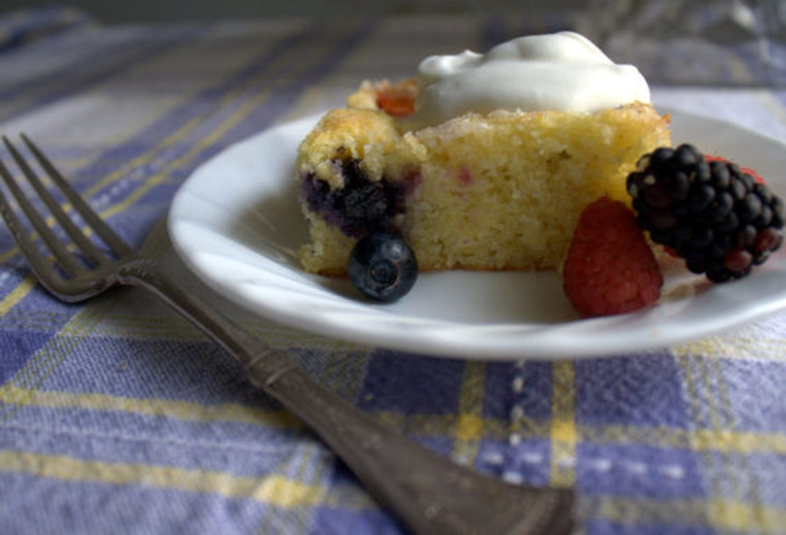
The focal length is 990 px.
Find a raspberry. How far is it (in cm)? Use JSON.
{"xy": [610, 263], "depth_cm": 18.5}
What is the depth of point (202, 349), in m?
0.188
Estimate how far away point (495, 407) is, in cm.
16.9
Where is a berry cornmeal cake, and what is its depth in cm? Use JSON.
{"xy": [477, 157], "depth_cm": 21.1}
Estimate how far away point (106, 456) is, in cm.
16.4
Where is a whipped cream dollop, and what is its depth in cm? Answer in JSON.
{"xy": [526, 79], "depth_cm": 20.9}
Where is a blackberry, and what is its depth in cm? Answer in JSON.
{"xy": [706, 211], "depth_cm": 17.9}
